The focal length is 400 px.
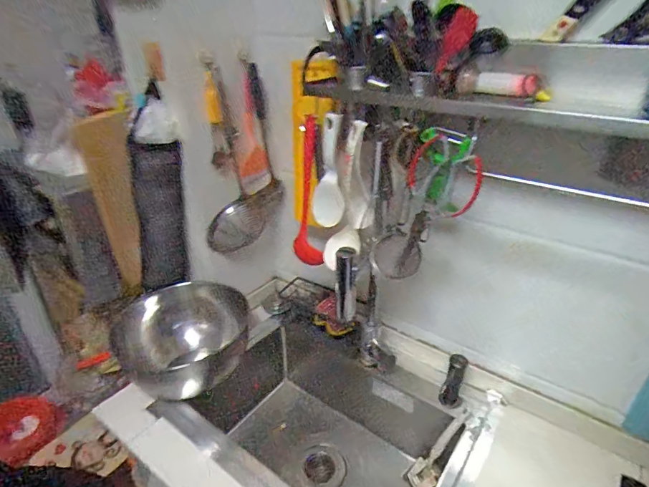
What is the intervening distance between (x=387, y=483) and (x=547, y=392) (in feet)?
1.381

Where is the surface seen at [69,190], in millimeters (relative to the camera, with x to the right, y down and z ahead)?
(-683, -143, 1082)

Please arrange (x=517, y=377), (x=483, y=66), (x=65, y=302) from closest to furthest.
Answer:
(x=483, y=66)
(x=517, y=377)
(x=65, y=302)

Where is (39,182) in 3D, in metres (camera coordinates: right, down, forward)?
(-0.779, -0.166, 1.103)

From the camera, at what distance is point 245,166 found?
3.313 ft

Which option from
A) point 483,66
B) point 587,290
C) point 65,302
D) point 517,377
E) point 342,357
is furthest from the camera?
point 65,302

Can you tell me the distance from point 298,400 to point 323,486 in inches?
8.17

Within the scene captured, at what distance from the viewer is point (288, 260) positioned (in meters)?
1.159

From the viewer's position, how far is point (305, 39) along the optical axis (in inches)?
40.94

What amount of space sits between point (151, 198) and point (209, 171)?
16.3cm

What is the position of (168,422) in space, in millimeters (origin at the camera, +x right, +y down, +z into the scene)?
(-332, 383, 861)

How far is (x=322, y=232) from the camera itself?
2.660ft

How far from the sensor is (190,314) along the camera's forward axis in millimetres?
995

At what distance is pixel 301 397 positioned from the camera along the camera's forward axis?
1076 mm

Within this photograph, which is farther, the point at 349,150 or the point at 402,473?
the point at 402,473

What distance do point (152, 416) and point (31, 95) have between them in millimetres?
894

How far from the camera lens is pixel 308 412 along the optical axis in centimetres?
106.7

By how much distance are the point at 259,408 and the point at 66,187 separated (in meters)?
0.785

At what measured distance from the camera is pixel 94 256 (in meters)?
1.156

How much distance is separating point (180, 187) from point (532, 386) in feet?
3.059

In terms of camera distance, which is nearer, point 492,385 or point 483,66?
point 483,66

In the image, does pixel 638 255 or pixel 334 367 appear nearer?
pixel 638 255

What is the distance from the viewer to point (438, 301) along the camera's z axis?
3.121ft
